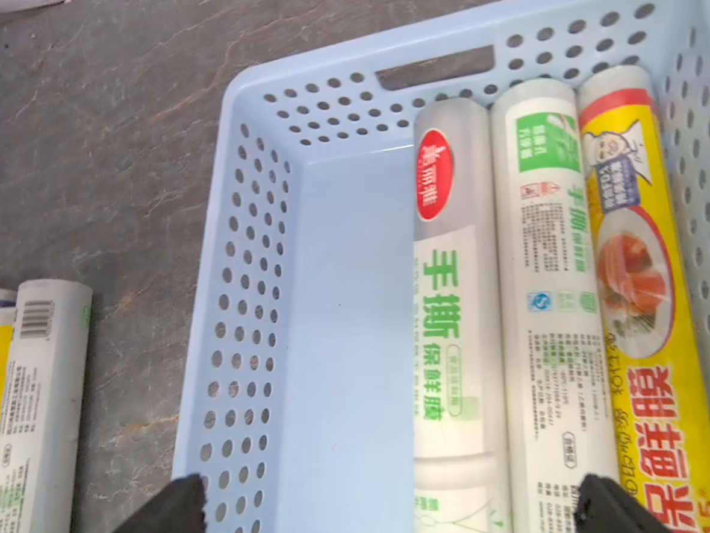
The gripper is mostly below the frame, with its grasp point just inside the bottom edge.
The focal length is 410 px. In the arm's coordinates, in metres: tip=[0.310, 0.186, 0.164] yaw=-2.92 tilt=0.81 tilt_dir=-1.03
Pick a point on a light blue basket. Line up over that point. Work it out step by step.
Light blue basket: pixel (294, 439)
Spot straight below the gripper: (455, 460)
Gap right in the image ≈ -0.113 m
Gap up in the image ≈ 0.003 m
Image right, in the arm's axes = (cos(yaw), sin(yaw)) = (cos(-2.92), sin(-2.92)) = (-0.976, -0.220)
Image up, in the arm's axes = (-sin(yaw), cos(yaw)) = (0.220, -0.976)
Move = gap right · image right + gap up · image up = -0.113 · (-0.976, -0.220) + 0.003 · (0.220, -0.976) = (0.111, 0.022) m
Goal = tip + move = (0.310, 0.186) + (0.111, 0.022) = (0.421, 0.208) m
Distance to move = √(0.111² + 0.022²) = 0.113 m
Lined up before moving (within 0.02 m)? 0.113 ≥ 0.02, so no
